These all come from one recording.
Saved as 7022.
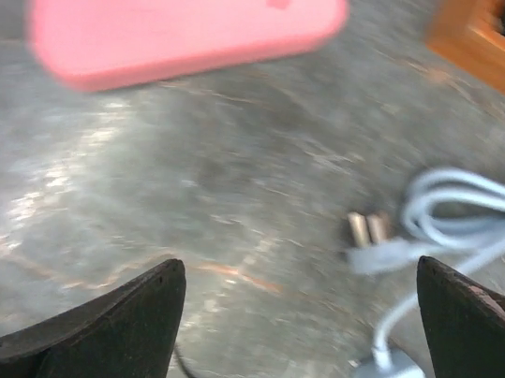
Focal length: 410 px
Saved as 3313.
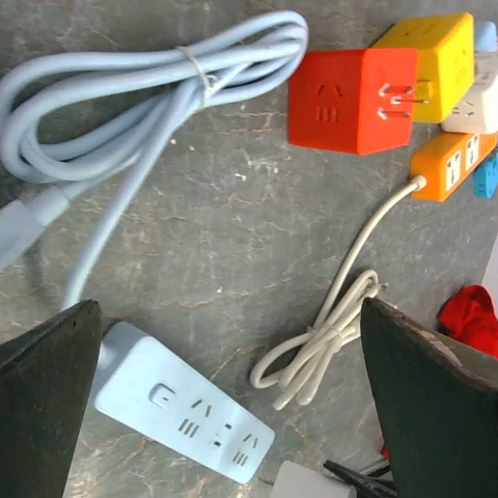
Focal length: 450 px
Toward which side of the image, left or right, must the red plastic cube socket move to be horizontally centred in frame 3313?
left

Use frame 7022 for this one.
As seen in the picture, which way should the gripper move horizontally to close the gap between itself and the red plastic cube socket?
left

